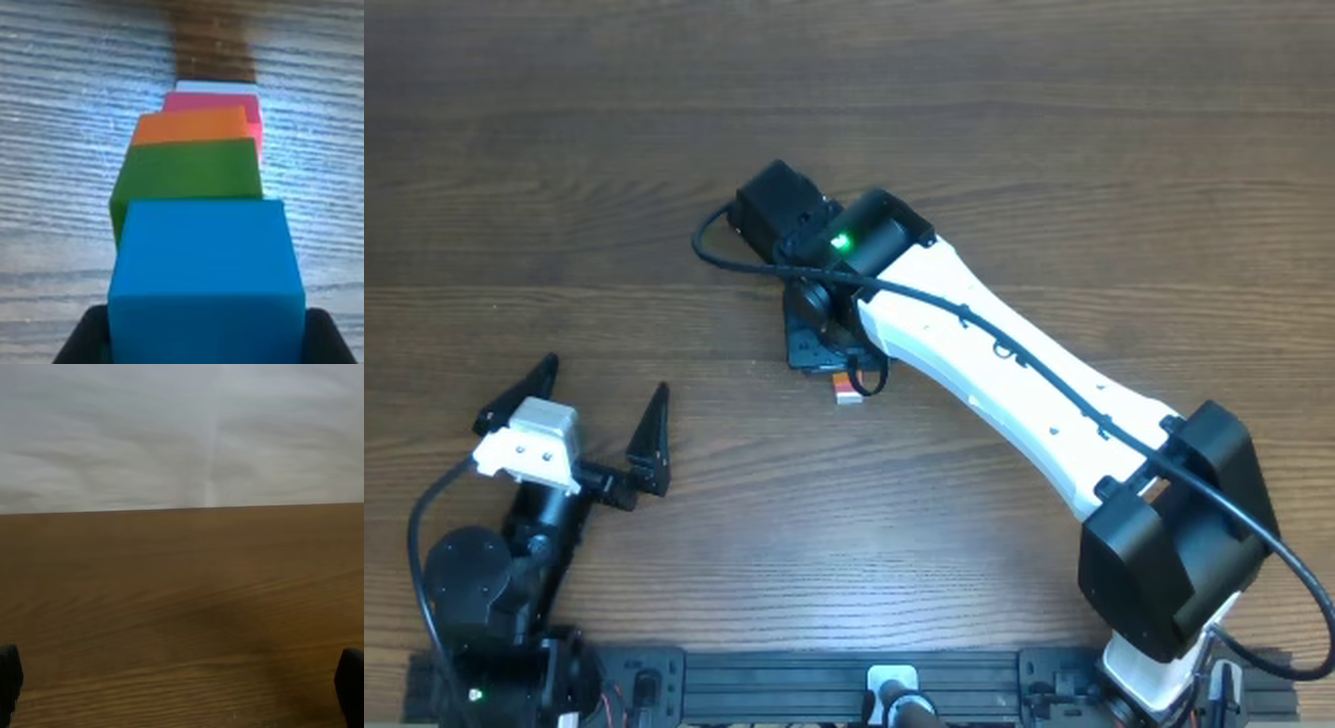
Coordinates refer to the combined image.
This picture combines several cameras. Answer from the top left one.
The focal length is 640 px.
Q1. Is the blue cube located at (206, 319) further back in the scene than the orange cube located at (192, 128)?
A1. Nope.

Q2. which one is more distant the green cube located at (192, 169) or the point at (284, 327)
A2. Out of the green cube located at (192, 169) and the point at (284, 327), the one further from the camera is the green cube located at (192, 169).

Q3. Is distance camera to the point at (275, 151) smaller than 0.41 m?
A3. Yep.

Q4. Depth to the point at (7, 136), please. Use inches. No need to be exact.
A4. The point at (7, 136) lies at roughly 8 in from the camera.

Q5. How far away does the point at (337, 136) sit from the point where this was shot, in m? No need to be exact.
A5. From where the picture was taken, the point at (337, 136) is about 0.21 m away.

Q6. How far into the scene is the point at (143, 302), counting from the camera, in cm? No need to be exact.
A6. Seen from the camera, the point at (143, 302) lies at a depth of 8 cm.

